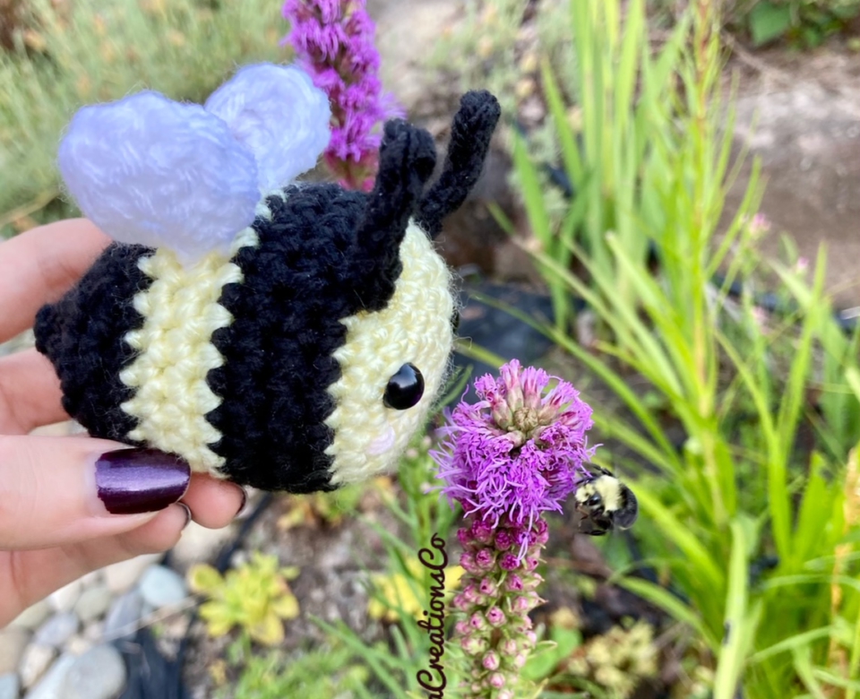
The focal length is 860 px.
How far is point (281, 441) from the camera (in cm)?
17.2
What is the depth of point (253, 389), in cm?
16.9
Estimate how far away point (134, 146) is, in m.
0.152
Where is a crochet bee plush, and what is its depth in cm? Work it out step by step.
Pixel: (257, 283)
Edge pixels: (42, 308), (451, 290)
Apparent span = √((451 - 42)² + (308 - 290)²) = 409 px
Physical span ≈ 8.1 cm
Depth = focal length · physical span / apparent span = 860 · 8.1 / 409 = 17.0 cm
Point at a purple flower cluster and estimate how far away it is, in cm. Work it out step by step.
Pixel: (515, 447)
Edge pixels: (463, 508), (569, 384)
Apparent span = √((569 - 463)² + (508 - 384)²) = 163 px
Physical span ≈ 3.2 cm
Depth = focal length · physical span / apparent span = 860 · 3.2 / 163 = 16.9 cm
